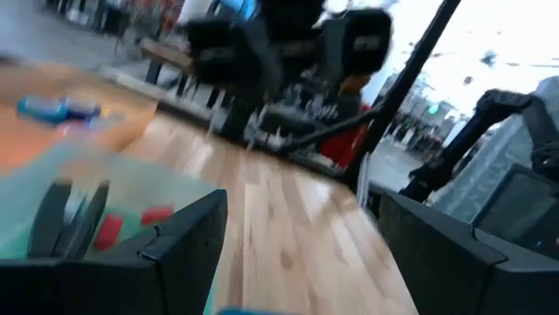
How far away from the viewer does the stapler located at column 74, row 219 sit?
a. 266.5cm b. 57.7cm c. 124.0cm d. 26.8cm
d.

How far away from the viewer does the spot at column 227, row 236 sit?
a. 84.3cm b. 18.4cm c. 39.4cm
c.

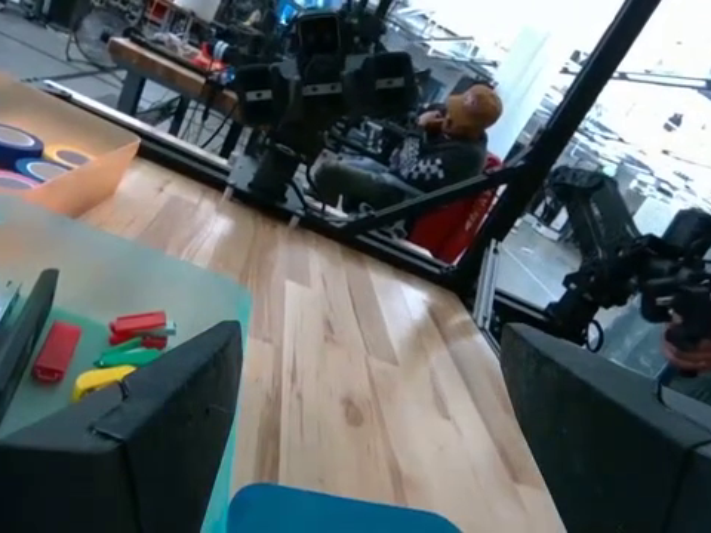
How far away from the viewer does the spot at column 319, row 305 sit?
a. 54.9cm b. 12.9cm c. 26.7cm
a.

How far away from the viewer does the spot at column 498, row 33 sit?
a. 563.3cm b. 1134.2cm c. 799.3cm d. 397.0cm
d.

